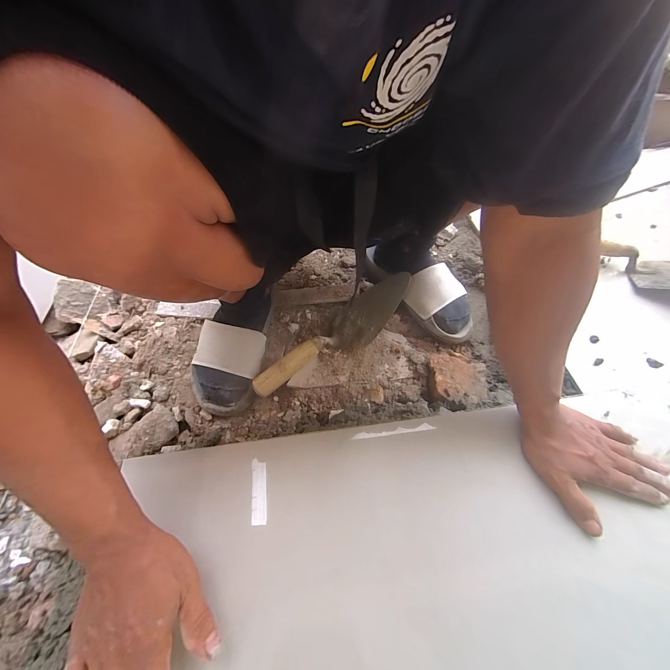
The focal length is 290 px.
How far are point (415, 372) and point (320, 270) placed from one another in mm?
276

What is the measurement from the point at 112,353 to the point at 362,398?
0.412 meters

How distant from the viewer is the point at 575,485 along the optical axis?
0.311m

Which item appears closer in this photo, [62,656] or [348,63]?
[348,63]

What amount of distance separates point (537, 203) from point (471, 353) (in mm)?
332

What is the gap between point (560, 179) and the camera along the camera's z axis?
0.592 feet

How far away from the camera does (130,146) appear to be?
13.2cm

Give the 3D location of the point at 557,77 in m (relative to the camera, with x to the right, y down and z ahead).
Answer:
(0.119, -0.137, 0.154)

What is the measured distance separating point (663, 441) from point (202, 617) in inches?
21.12

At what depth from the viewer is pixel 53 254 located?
149 mm

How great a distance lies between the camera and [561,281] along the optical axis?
0.245 m

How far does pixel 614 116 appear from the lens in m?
0.164

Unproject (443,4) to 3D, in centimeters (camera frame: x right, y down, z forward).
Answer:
(5.6, -17.0, 14.9)

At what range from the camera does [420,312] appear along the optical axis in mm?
491

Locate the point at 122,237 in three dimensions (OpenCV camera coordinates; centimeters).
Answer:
(-11.1, -5.1, 15.2)

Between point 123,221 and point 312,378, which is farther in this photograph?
point 312,378

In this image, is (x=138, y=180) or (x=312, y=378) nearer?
(x=138, y=180)

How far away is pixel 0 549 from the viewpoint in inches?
13.14

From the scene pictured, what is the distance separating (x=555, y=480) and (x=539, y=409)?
0.083 meters

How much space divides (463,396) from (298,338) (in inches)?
11.12

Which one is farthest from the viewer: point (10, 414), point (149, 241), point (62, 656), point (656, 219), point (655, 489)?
point (656, 219)

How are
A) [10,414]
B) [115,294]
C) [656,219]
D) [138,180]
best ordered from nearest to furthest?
[138,180], [10,414], [115,294], [656,219]

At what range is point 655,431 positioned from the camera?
359 millimetres
